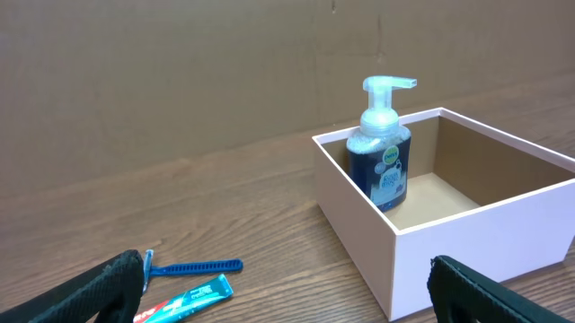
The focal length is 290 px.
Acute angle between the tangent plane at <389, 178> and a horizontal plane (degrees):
87
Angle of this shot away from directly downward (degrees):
62
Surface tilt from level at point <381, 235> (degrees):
90
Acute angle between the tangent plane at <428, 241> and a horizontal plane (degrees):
89
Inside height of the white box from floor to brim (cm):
10.2
